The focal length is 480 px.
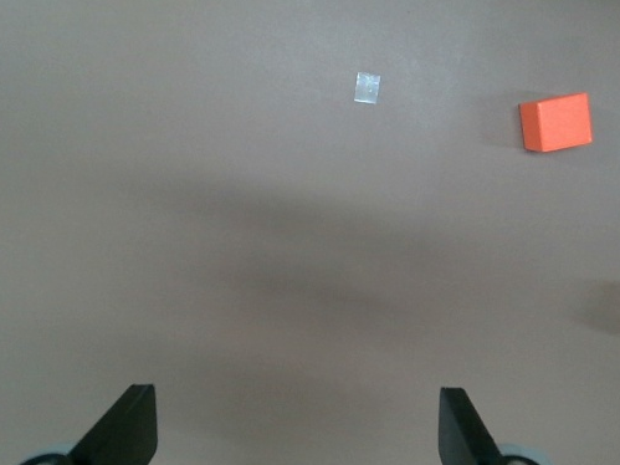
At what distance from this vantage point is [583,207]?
1.693 feet

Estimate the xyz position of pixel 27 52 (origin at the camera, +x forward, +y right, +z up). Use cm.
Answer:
(51.4, -30.0, 19.1)

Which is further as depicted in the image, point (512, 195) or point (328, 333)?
point (328, 333)

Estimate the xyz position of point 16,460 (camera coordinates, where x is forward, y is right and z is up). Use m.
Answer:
(0.628, -0.369, -0.287)

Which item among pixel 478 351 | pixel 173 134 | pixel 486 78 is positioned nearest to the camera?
pixel 486 78

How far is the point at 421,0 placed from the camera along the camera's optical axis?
0.48 metres

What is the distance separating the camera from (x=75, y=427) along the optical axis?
0.61m

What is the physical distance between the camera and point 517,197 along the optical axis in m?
0.52

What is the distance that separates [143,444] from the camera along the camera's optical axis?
0.15 m

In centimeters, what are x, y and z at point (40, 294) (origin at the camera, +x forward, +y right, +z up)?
(57.6, -31.5, -7.2)

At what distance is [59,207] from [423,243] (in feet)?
1.35

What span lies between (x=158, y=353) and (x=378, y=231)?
0.30 m

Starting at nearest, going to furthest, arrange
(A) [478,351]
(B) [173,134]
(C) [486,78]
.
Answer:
1. (C) [486,78]
2. (B) [173,134]
3. (A) [478,351]

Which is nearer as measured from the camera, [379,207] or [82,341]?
[379,207]

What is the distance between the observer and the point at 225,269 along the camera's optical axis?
0.56m

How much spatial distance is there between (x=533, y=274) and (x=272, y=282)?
297 millimetres

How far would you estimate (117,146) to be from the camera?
531 mm

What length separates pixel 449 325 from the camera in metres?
0.56

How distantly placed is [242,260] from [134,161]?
16.1 centimetres

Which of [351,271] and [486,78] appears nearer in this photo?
[486,78]

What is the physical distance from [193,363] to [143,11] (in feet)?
1.30

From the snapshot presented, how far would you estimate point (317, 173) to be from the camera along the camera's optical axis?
1.721 feet

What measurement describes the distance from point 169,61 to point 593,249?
50.7cm
